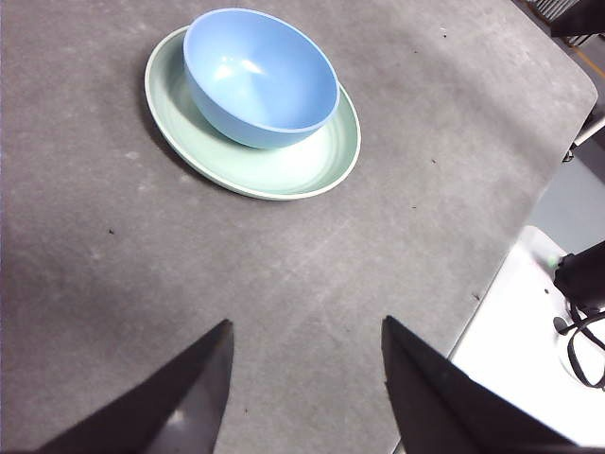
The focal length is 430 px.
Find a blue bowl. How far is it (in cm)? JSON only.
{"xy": [261, 80], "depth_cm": 42.2}
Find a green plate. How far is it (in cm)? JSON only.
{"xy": [303, 169], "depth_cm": 39.9}
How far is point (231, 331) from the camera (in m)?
0.118
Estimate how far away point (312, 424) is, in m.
0.300
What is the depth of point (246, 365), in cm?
29.9
